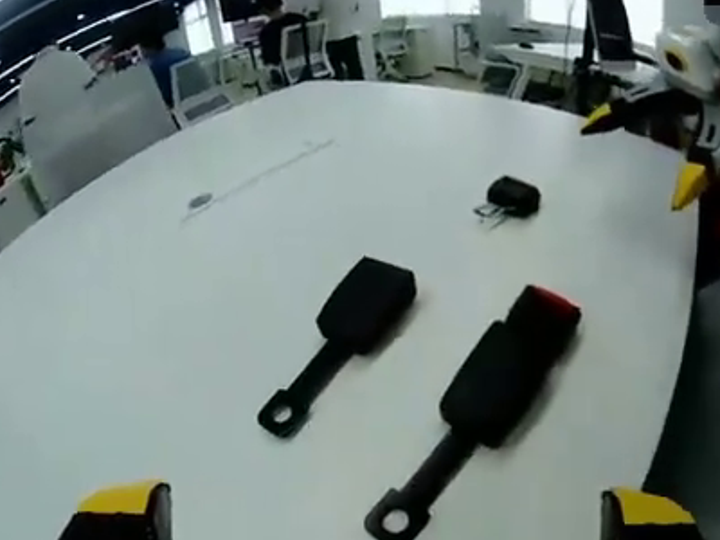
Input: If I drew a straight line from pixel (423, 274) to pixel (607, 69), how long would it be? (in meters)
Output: 0.788 meters
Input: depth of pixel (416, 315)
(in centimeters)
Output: 29.8 centimeters
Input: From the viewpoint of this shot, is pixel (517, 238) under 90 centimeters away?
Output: yes
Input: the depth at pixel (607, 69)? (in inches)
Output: 26.4 inches
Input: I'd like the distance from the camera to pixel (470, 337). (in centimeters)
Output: 27.3 centimeters
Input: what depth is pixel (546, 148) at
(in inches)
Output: 21.0 inches
